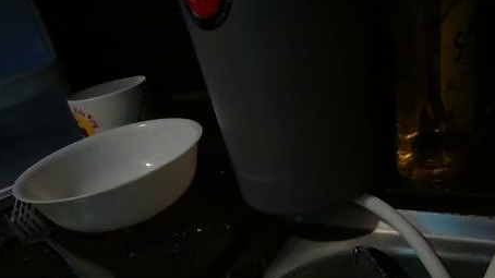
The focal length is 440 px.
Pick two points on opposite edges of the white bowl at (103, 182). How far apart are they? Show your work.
Actual size: about 12.4 cm
Edges: (36, 207), (195, 150)
Size in pixels = sqrt((195 - 36)^2 + (207 - 150)^2) = 169 px
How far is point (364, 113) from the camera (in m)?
0.295
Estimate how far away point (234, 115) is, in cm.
29.6
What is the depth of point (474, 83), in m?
0.295
